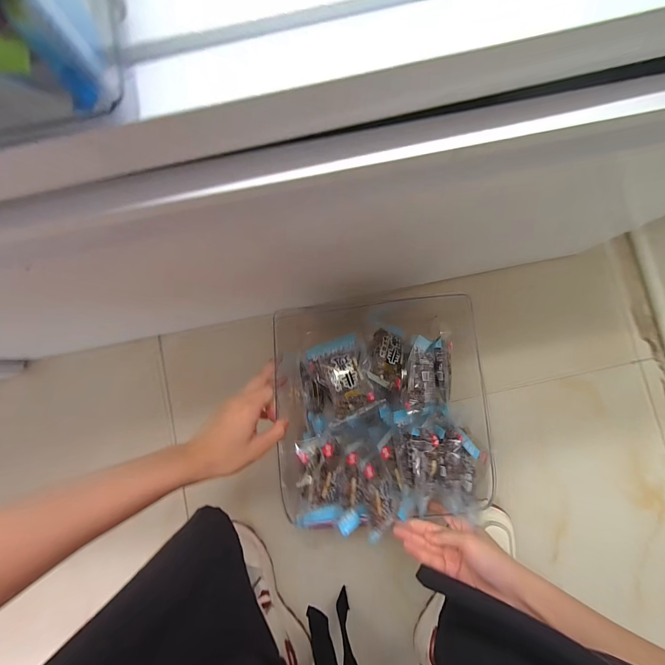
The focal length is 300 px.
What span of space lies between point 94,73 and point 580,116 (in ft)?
0.760

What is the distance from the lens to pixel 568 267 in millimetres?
496

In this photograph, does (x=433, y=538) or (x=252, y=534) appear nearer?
(x=433, y=538)

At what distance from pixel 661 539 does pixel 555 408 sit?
24.2cm

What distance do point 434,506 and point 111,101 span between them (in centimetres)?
49.1

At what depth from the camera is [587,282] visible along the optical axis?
1.631ft

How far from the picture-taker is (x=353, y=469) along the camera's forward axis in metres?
0.372

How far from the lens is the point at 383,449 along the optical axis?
37.9 cm

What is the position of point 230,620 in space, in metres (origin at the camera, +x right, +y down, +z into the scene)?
(-0.101, 0.283, 0.296)

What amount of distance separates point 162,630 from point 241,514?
0.263 m

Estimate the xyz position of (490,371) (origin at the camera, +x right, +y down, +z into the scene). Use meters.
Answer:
(0.283, 0.072, 0.536)

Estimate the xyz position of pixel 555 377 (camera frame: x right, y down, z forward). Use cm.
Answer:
(38.2, 7.8, 50.9)

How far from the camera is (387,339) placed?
1.395 ft

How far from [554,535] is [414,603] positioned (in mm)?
245

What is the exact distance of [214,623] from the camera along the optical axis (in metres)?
0.278

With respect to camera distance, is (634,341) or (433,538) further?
(634,341)

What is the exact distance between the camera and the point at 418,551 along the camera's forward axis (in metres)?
0.364

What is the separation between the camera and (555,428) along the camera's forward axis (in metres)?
0.498

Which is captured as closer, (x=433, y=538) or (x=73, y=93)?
(x=73, y=93)

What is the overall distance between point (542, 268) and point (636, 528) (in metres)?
0.432

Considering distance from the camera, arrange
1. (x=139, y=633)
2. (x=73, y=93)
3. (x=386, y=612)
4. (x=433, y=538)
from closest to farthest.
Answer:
(x=73, y=93), (x=139, y=633), (x=433, y=538), (x=386, y=612)

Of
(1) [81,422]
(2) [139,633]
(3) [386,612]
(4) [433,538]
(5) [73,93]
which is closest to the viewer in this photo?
(5) [73,93]

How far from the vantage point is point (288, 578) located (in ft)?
1.572
